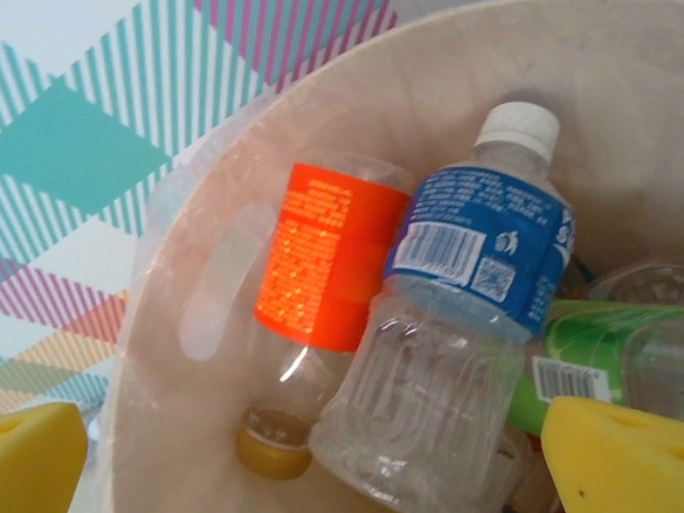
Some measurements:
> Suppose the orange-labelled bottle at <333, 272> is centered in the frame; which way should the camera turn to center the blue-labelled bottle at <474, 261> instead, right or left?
Right
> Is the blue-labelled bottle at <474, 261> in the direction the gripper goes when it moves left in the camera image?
No
